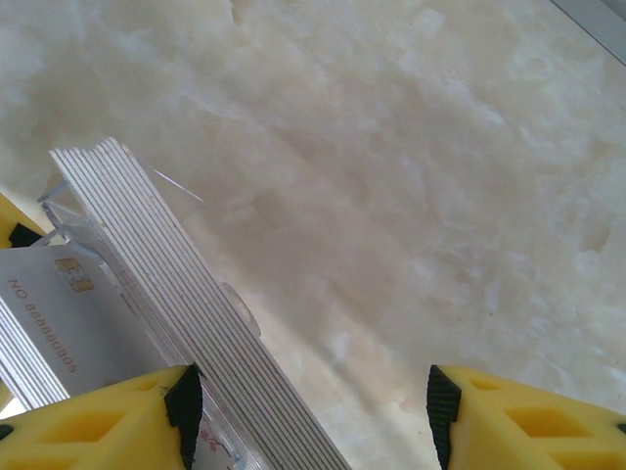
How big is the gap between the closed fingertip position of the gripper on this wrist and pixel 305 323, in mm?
97

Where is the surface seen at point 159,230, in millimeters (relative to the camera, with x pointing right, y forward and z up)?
(-32, 81, 2)

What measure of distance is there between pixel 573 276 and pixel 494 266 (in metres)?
0.043

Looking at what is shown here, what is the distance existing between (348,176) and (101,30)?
14.3cm

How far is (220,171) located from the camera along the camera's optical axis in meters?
0.190

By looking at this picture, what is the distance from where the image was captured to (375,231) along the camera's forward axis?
193 millimetres

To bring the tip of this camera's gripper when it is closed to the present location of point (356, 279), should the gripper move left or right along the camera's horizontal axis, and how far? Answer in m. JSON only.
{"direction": "right", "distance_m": 0.021}

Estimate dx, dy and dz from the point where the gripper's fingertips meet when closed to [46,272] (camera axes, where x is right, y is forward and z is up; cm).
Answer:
(-7.3, 1.0, 2.6)

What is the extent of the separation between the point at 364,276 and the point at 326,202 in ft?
0.137

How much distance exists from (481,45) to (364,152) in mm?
86

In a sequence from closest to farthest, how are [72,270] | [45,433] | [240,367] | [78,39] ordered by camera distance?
[45,433] → [240,367] → [72,270] → [78,39]

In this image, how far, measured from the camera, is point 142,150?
0.188 m

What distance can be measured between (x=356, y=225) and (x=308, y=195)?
0.093 feet

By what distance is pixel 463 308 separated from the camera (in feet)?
0.638

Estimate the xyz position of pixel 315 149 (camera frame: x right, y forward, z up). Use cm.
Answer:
(0.1, 19.3, 4.5)

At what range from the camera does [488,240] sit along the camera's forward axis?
7.74 inches

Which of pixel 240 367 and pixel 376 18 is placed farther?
pixel 376 18

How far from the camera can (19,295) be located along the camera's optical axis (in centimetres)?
9.2

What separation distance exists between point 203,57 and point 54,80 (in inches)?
2.91

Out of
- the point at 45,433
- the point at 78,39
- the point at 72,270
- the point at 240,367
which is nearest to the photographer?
the point at 45,433

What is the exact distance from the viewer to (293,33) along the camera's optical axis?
195 mm

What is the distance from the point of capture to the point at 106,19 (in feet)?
0.623

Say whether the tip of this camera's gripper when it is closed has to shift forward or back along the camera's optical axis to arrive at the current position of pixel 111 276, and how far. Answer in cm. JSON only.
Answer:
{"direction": "forward", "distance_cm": 2.8}

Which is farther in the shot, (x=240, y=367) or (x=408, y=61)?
(x=408, y=61)

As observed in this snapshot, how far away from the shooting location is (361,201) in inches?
7.63

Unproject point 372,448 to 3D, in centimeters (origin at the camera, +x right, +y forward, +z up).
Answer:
(2.9, 18.9, -10.4)
